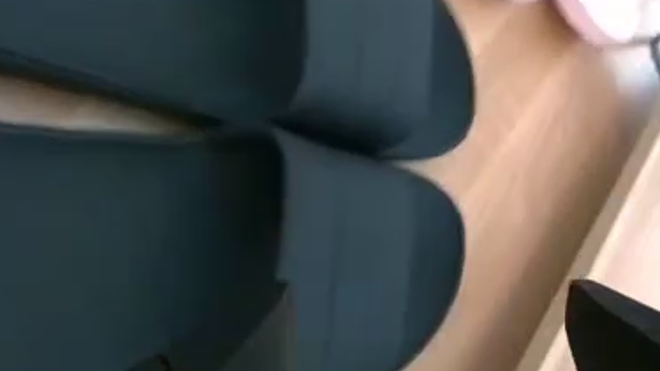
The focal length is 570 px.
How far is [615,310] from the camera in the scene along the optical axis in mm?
86

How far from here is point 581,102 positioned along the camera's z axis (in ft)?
1.21

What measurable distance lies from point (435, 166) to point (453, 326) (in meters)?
0.08

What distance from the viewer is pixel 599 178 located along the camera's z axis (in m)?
0.38

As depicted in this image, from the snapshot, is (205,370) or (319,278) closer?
(205,370)

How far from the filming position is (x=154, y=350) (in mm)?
176

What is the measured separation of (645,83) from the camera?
42.8 centimetres

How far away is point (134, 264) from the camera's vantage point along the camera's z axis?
176 mm

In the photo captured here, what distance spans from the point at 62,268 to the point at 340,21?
0.11 m

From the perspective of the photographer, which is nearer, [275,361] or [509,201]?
[275,361]

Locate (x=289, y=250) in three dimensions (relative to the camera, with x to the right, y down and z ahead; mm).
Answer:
(-11, 18, 154)

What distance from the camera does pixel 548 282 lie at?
1.099 ft

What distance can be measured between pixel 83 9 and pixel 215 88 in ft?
0.14

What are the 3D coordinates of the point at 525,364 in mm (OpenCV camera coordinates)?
(94, 86, 261)

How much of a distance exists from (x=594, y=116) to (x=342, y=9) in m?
0.27

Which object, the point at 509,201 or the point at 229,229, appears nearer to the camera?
the point at 229,229

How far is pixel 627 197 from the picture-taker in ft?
1.02
